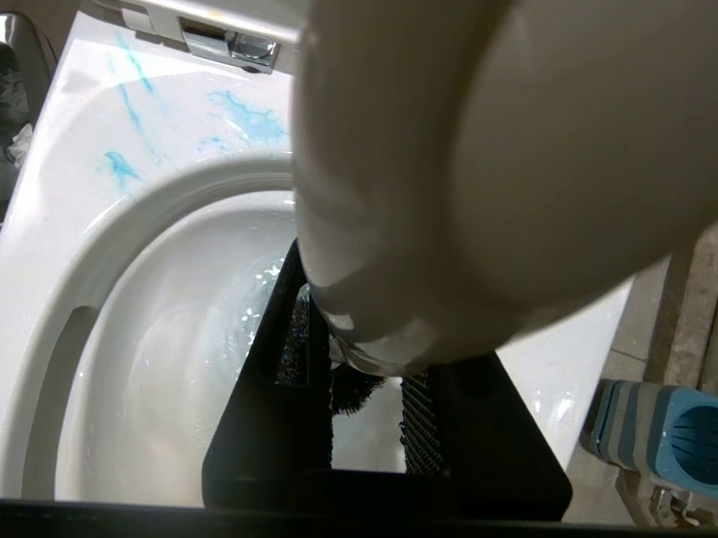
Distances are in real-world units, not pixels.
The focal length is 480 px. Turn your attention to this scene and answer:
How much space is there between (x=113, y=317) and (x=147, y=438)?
0.382 feet

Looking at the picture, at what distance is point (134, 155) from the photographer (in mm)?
304

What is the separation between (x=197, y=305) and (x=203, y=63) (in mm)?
198

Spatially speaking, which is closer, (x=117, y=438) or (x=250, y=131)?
(x=250, y=131)

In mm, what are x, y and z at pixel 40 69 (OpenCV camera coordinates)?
(-318, -199, 451)

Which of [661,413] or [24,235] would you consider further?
[661,413]

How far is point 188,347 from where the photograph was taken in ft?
1.36

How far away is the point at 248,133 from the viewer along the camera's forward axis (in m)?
0.31

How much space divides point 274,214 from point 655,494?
2.099ft

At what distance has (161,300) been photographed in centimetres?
38.4

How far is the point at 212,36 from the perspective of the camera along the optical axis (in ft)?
0.99

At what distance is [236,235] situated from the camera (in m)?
0.40

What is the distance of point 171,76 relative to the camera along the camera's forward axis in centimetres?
31.3

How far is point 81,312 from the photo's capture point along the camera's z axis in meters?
0.32

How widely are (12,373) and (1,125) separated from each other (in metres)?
0.46

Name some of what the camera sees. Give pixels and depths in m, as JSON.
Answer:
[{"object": "blue-topped brush holder", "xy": [695, 441], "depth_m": 0.566}, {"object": "white toilet bowl", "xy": [28, 246], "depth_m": 0.291}]

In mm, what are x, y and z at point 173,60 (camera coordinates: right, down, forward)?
(-126, -141, 315)

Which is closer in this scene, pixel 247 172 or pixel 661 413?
pixel 247 172
